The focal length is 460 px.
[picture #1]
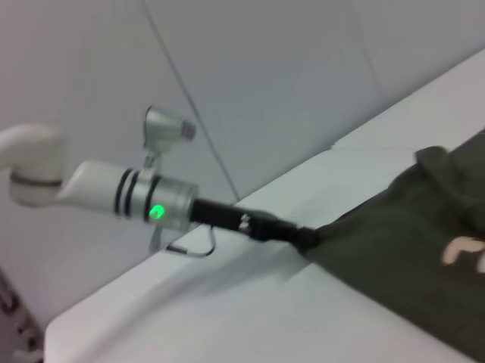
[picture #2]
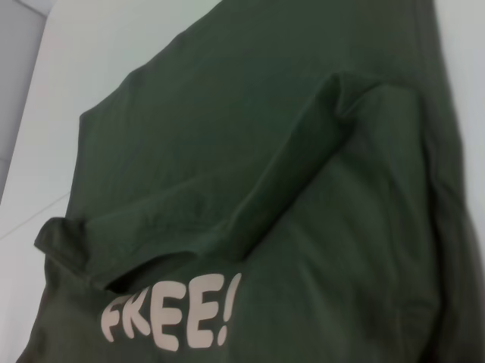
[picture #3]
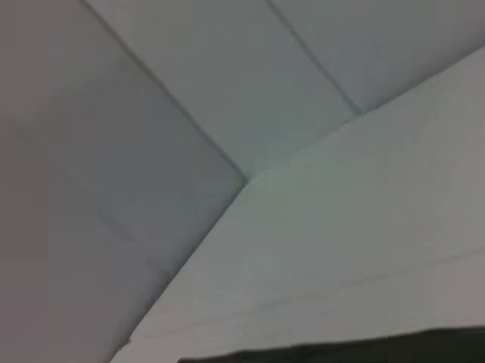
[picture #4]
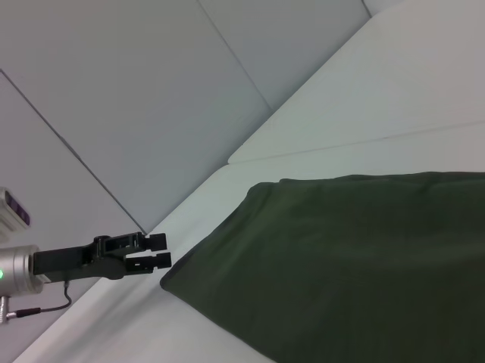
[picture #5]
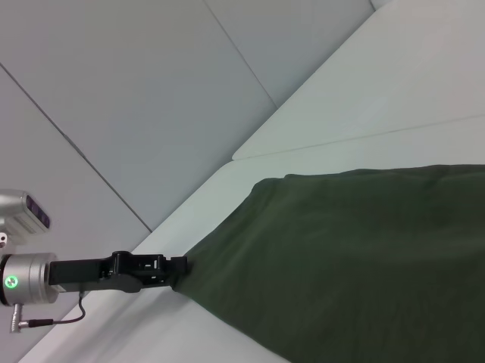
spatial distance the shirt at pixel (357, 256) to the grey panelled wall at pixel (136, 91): 583 millimetres
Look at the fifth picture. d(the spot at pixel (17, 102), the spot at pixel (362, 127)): 539 millimetres
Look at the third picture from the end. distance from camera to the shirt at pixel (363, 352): 402 millimetres
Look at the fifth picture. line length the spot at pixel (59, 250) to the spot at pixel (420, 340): 642 millimetres
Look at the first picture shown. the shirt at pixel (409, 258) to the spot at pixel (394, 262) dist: 14 millimetres
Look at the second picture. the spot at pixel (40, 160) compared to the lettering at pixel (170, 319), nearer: The lettering at pixel (170, 319)
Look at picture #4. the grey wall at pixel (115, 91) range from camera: 831 millimetres
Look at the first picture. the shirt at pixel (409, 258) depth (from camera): 440 millimetres
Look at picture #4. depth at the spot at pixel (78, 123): 797 millimetres
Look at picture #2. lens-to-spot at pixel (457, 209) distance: 239 millimetres
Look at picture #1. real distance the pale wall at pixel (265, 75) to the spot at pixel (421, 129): 305 millimetres
